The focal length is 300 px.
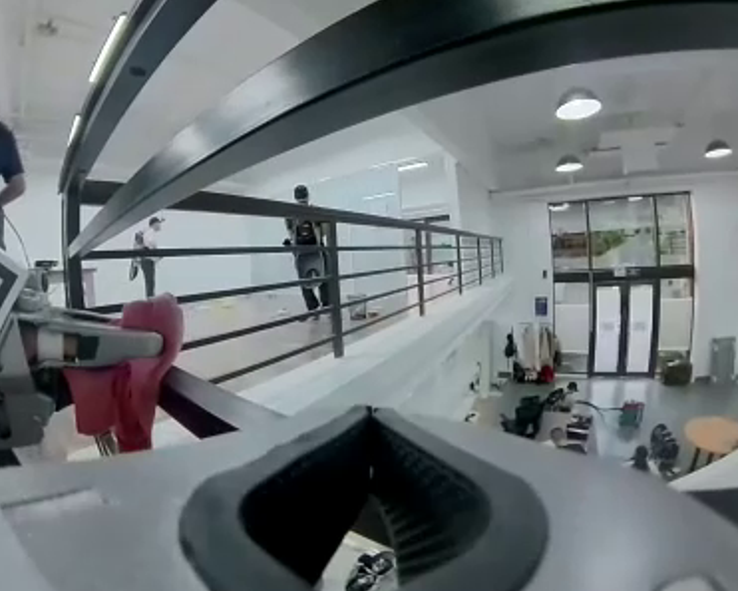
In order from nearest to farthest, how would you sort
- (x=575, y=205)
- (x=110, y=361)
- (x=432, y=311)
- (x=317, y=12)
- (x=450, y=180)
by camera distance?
(x=110, y=361) < (x=317, y=12) < (x=432, y=311) < (x=450, y=180) < (x=575, y=205)

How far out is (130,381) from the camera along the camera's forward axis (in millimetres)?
221

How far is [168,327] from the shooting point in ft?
0.84

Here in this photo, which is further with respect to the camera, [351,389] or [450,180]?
[450,180]

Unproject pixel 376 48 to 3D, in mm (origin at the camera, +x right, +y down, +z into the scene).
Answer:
(3, -110, 109)

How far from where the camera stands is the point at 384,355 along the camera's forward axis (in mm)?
1763

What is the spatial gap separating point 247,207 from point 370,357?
1.06 meters

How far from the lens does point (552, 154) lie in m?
5.19

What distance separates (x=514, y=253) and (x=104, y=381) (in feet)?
24.09

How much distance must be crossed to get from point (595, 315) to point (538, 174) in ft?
11.44

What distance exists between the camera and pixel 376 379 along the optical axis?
163.6 centimetres

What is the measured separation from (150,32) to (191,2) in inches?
2.34

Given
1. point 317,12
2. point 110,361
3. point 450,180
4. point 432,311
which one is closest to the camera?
point 110,361

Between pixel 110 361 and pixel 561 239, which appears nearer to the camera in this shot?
pixel 110 361

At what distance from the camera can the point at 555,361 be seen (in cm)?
642.4

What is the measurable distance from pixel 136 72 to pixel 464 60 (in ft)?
1.21

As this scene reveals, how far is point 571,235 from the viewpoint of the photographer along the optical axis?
19.630 ft

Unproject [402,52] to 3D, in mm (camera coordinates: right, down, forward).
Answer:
(15, -106, 108)

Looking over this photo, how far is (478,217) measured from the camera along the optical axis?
5.33m

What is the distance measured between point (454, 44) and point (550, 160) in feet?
23.07

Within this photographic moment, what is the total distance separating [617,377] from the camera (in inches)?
229.52

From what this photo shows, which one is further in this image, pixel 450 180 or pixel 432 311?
pixel 450 180

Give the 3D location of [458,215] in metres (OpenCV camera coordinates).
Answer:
(1.344, -1.178, 4.287)
